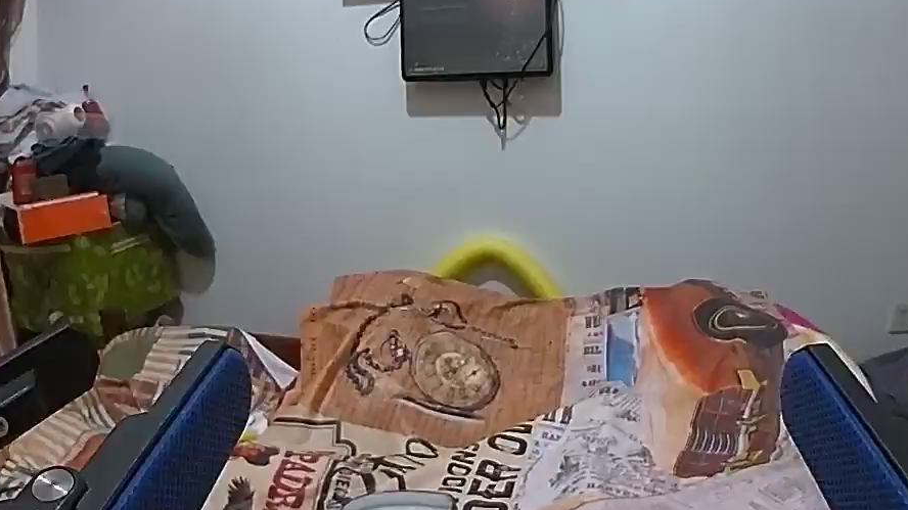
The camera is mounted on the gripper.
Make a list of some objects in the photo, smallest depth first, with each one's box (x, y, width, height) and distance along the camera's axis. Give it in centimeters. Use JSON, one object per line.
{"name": "orange box", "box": [4, 193, 108, 51], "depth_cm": 136.5}
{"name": "yellow curved tube", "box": [432, 235, 130, 64], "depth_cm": 170.2}

